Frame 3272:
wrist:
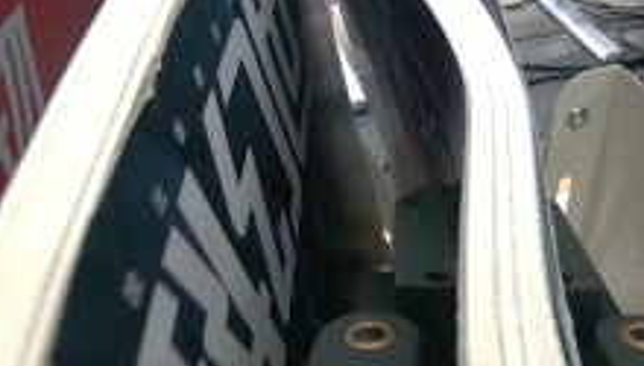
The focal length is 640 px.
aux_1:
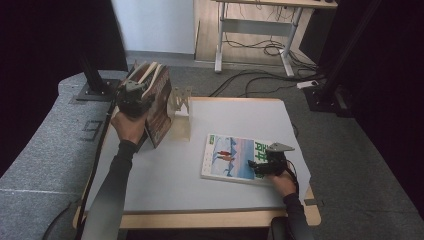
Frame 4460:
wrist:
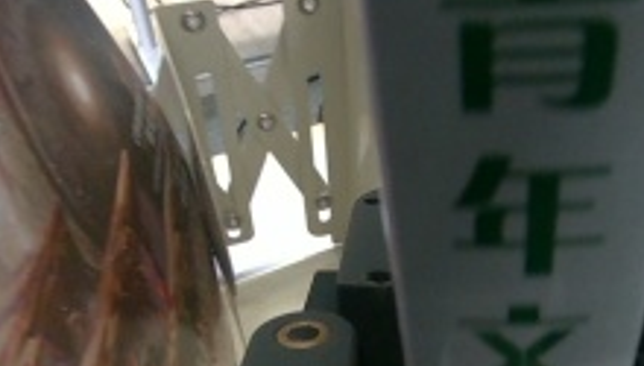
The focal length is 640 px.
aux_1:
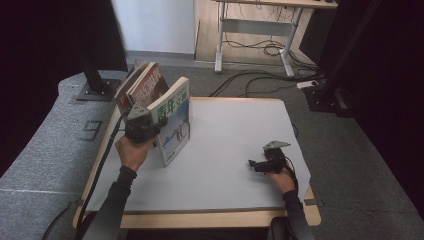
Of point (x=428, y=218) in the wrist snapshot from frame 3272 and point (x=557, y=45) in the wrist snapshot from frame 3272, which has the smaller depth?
Point (x=428, y=218) in the wrist snapshot from frame 3272.
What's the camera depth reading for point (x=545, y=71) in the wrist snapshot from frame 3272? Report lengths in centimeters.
178.6 cm.
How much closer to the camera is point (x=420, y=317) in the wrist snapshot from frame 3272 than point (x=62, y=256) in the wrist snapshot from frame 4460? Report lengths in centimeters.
8.0 cm.
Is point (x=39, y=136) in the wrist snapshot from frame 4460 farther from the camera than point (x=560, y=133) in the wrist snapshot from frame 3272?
No.
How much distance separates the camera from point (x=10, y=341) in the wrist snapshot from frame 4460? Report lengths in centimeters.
13.2 cm.
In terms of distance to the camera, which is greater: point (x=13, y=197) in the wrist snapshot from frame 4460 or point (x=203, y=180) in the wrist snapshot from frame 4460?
Point (x=203, y=180) in the wrist snapshot from frame 4460.
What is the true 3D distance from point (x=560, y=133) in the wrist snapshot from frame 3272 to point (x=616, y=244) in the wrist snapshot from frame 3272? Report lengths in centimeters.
5.7 cm.
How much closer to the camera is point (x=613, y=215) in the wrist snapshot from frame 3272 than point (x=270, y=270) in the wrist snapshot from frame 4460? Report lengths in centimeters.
9.9 cm.
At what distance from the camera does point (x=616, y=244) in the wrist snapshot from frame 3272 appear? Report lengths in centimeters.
26.3 cm.
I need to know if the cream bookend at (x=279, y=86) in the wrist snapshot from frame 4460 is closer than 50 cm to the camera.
Yes.
